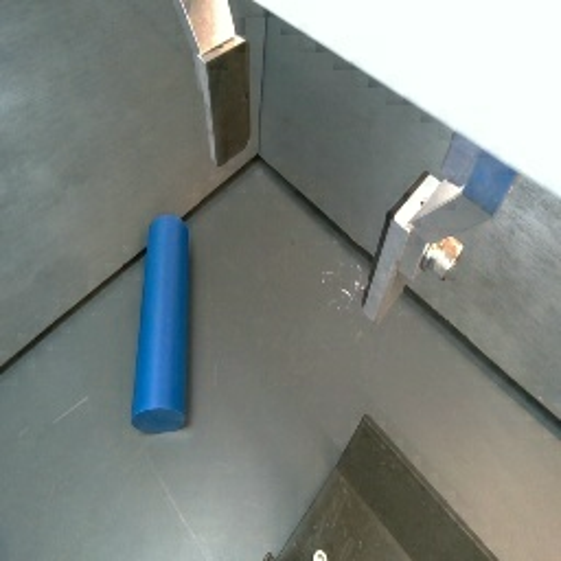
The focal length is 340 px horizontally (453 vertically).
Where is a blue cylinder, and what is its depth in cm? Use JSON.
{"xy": [161, 384], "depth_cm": 25.9}
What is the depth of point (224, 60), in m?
0.128
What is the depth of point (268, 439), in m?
0.279
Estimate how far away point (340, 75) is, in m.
0.369
